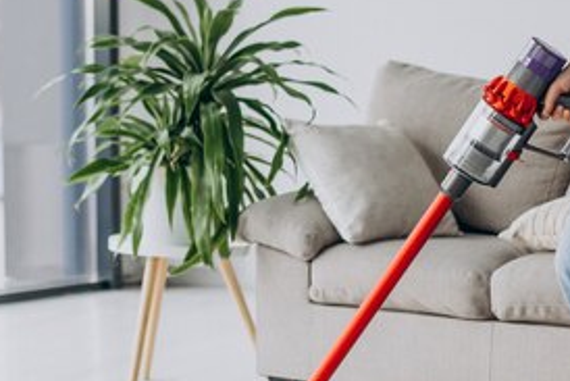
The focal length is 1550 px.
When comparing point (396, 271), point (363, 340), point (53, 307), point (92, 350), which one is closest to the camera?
point (396, 271)

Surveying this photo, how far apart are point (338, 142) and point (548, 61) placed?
114cm

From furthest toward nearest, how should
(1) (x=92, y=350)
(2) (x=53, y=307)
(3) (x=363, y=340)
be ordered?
(2) (x=53, y=307), (1) (x=92, y=350), (3) (x=363, y=340)

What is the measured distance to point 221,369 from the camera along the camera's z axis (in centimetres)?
416

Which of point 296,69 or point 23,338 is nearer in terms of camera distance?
point 23,338

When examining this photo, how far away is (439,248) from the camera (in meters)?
3.42

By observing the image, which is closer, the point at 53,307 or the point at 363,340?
the point at 363,340

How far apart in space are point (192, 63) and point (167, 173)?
29cm

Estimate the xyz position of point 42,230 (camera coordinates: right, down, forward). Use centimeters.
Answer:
(-89, 14, 577)

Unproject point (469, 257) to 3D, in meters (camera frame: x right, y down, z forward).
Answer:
(0.39, 0.14, 3.32)

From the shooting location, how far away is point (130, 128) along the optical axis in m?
3.71

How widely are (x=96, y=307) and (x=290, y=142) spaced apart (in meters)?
1.95

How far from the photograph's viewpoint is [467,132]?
2.52m

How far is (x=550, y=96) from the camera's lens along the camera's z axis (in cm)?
252

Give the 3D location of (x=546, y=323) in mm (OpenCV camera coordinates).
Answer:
(531, 270, 3170)

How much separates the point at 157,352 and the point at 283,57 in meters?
1.61

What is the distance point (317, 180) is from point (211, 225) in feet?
0.93

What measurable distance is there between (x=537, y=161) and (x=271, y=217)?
0.72 meters

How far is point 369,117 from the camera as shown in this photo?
399 centimetres

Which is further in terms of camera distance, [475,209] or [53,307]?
[53,307]

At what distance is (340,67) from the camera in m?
5.67

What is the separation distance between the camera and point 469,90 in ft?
12.8

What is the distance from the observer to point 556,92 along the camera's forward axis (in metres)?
2.52
